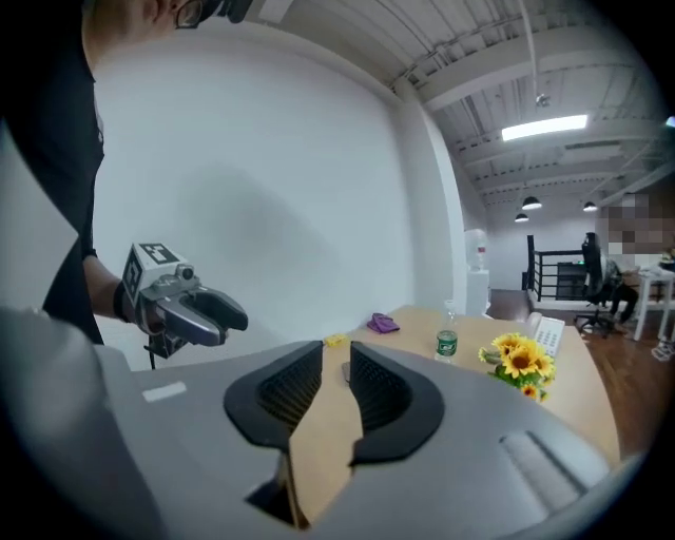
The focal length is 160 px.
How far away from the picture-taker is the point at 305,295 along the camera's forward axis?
2.102 feet

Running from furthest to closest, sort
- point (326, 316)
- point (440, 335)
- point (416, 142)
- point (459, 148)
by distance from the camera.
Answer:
1. point (459, 148)
2. point (416, 142)
3. point (326, 316)
4. point (440, 335)

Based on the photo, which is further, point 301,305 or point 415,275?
point 415,275

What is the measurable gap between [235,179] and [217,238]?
0.226 meters

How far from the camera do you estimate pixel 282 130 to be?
56.8cm

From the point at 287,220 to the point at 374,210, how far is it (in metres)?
0.531

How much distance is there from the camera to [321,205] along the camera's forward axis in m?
0.688

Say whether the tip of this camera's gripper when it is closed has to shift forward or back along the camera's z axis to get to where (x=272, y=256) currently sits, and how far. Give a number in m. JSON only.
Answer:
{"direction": "forward", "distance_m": 0.459}

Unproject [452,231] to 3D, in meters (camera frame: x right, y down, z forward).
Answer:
(0.891, -0.267, 1.071)

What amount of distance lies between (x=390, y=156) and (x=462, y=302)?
1409 millimetres

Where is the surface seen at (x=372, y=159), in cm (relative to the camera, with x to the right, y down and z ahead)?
(22.1, -68.6, 90.7)

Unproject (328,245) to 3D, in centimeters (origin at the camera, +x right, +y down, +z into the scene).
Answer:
(-4.5, -9.2, 70.8)

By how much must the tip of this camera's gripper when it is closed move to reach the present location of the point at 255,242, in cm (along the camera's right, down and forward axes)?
(-29.0, -13.8, 42.2)

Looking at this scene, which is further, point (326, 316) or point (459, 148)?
point (459, 148)

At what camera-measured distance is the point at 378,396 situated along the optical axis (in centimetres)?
7.5

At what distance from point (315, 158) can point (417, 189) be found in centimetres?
90.6

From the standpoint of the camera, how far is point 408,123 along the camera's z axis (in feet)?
3.560

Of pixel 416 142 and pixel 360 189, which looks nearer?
pixel 360 189

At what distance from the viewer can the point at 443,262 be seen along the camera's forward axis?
109.0cm

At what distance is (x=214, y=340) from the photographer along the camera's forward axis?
13.2 centimetres

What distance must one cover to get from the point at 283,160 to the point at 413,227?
1.021m

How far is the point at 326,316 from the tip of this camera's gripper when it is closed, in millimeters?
621

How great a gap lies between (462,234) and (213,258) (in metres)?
1.803

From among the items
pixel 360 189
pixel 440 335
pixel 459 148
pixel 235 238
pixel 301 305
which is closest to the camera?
pixel 440 335

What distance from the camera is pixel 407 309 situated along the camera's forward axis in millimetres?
977

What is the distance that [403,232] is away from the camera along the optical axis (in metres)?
1.067

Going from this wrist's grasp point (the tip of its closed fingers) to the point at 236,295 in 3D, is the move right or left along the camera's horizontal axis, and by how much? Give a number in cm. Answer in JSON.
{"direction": "left", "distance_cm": 34.3}
